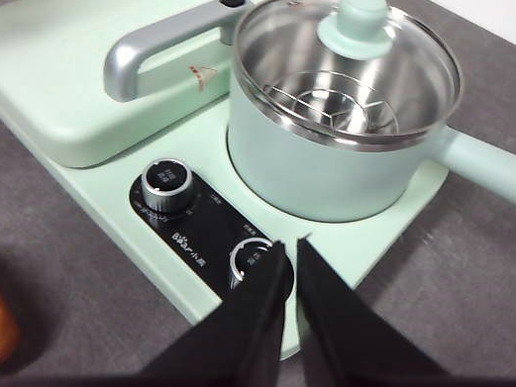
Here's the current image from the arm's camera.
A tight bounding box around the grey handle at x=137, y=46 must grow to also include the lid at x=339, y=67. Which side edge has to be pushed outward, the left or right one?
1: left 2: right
2
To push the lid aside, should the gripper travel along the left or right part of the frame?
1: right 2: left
1
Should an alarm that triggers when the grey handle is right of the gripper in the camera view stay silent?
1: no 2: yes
2
